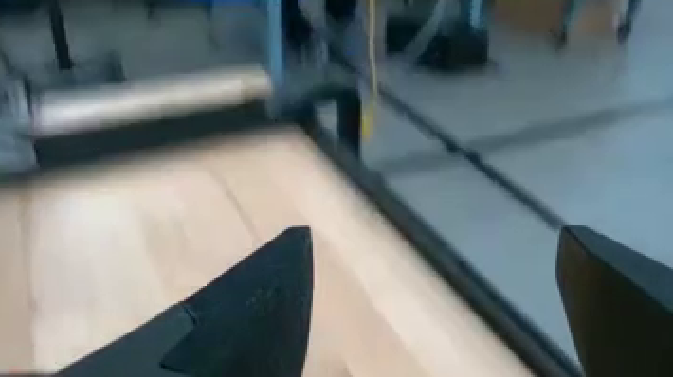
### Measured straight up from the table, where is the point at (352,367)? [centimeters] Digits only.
0.0

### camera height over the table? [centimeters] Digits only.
34.7

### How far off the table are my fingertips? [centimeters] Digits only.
27.6

